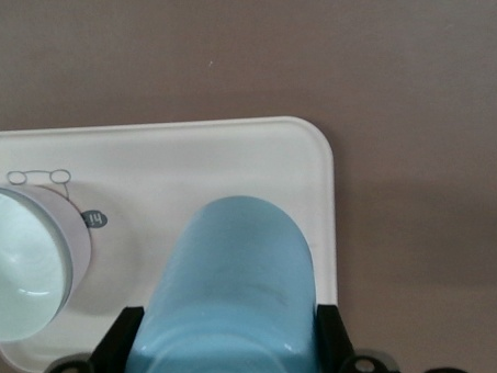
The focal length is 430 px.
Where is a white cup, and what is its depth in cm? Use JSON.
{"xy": [4, 251], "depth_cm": 36.0}
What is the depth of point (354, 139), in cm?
31.6
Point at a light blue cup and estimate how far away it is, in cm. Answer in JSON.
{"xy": [224, 352], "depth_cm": 11.6}
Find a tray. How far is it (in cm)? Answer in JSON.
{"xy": [136, 180], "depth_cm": 34.5}
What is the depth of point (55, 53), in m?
0.34
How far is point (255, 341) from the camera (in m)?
0.12
